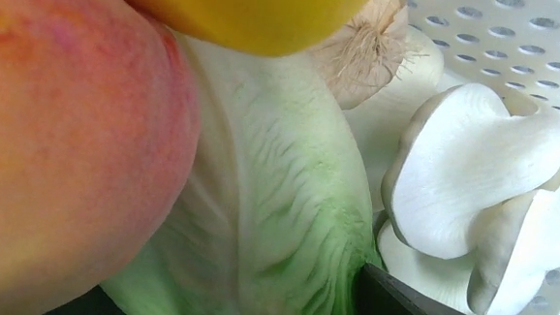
[request] The gripper must shift which way to line up with the white perforated basket at pixel (540, 40), left or right?
[reply] Right
[request] If we only count the gripper's forward direction, how far is the white perforated basket at pixel (540, 40) from the fingertips, in centimetres?
[reply] 5.2 cm
